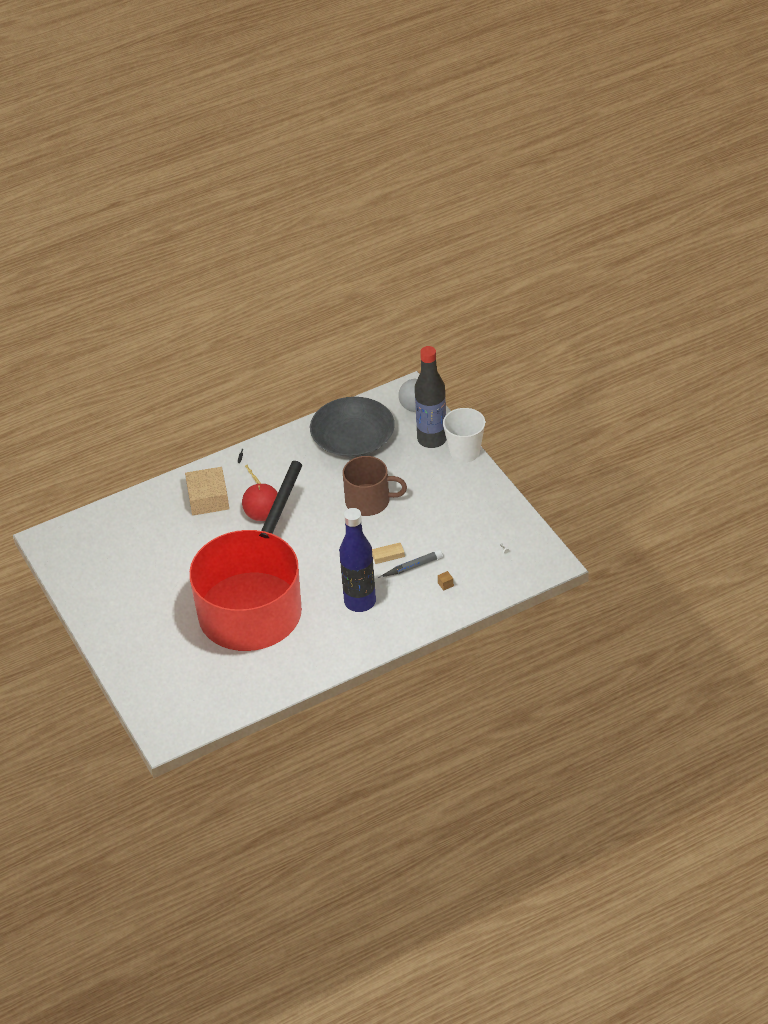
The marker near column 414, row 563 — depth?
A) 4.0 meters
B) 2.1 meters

A

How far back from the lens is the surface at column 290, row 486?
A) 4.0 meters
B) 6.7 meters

A

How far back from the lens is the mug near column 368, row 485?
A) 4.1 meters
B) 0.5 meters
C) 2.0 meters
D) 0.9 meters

A

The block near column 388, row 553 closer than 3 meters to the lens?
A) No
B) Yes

A

